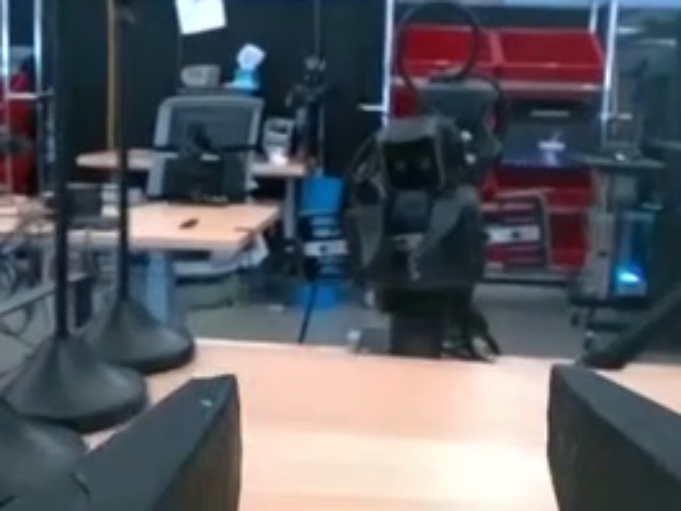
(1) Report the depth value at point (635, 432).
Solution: 84 millimetres
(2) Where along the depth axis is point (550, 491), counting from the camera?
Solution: 277 millimetres
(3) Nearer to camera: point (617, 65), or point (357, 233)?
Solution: Point (357, 233)
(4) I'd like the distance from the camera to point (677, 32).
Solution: 4464 millimetres
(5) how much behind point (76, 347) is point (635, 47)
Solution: 4180 millimetres
